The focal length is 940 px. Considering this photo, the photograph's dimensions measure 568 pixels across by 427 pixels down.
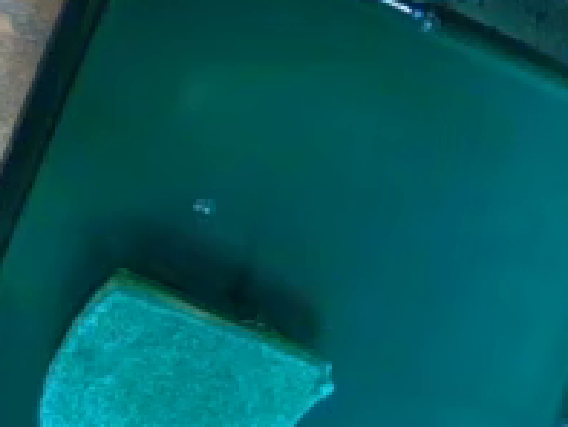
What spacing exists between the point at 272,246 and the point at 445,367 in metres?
0.06

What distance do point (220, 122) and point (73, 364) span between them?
83 millimetres

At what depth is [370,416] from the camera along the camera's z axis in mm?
279

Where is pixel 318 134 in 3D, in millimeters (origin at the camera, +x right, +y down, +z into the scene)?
(9, -23, 279)

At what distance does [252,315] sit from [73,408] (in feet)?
0.20

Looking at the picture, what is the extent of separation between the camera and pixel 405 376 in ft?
0.93

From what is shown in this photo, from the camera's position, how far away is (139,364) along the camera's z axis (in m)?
0.24

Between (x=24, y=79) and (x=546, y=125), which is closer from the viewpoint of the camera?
(x=24, y=79)

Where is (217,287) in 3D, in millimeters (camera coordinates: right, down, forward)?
(-20, 21, 270)

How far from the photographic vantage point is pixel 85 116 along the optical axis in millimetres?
262

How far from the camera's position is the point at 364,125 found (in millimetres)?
283

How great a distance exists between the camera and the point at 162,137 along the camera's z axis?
0.27 meters

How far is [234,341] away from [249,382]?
0.01 m

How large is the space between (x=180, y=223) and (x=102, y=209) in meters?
0.02

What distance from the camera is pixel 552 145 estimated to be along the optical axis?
296 millimetres

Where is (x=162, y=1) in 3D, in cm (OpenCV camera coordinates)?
(-3.5, -6.1, 26.9)

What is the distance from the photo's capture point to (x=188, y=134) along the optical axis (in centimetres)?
27.0

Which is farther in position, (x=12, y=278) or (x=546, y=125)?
(x=546, y=125)

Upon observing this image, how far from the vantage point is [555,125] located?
0.974 ft

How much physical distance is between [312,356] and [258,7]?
10.2 cm
